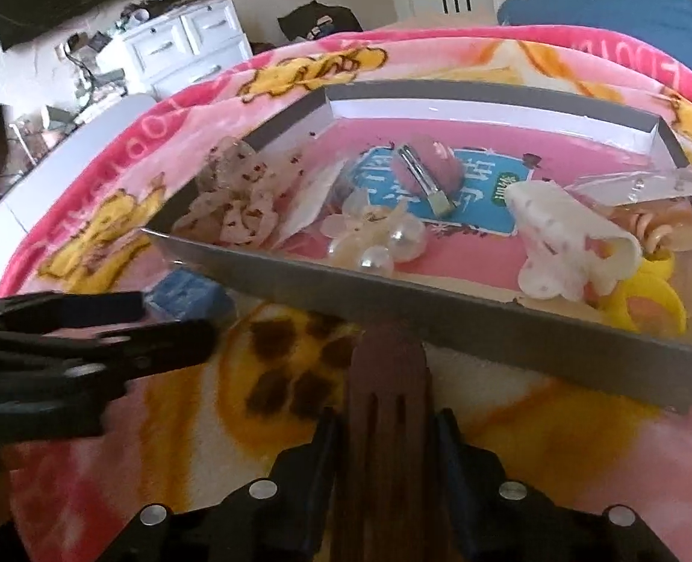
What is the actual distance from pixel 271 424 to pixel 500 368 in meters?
0.091

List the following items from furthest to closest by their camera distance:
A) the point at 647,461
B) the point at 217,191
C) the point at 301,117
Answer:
1. the point at 301,117
2. the point at 217,191
3. the point at 647,461

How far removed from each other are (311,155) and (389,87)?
97 millimetres

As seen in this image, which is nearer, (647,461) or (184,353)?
(647,461)

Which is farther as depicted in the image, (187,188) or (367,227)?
(187,188)

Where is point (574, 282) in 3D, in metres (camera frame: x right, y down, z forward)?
(0.084, -0.002, 0.119)

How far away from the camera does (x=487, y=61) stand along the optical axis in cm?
41.4

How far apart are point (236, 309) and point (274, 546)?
0.459 ft

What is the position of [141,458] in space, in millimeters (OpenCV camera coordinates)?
(-97, 76, 136)

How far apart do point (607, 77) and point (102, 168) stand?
2.176 ft

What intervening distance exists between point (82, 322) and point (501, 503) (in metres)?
0.211

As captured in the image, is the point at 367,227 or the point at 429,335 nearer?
the point at 429,335

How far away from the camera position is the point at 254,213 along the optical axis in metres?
0.211

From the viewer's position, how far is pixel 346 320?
0.533 ft

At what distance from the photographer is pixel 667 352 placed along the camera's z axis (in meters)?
0.080

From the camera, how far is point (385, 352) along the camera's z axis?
11.9cm

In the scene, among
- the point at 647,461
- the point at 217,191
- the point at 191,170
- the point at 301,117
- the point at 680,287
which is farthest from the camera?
the point at 191,170

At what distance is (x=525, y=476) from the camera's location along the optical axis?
0.318 ft

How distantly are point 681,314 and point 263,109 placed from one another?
473 millimetres

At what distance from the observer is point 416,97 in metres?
0.297

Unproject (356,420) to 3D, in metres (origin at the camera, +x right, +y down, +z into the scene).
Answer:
(0.003, 0.043, 0.109)

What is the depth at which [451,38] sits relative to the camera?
45.3 centimetres

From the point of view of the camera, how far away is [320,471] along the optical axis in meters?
0.082
